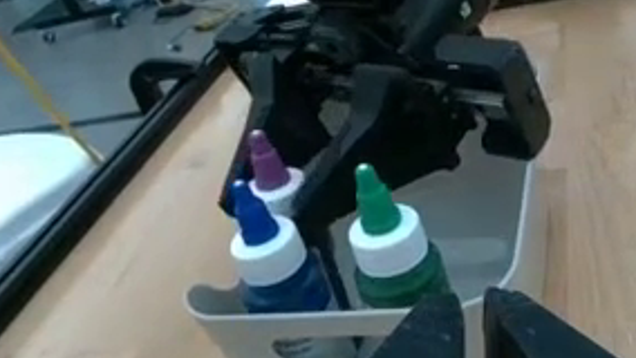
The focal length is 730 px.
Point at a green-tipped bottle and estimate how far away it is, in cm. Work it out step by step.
Pixel: (399, 276)
Edges: (352, 247), (422, 223)
Size in pixels = sqrt((422 - 352)**2 + (247 - 223)**2) = 74 px
Actual size ~ 2.7 cm
Distance = focal length * actual size / size in pixels = 730 * 2.7 / 74 = 26.6 cm
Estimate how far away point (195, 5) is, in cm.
384.8
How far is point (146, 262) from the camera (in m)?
0.497
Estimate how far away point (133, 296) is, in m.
0.466
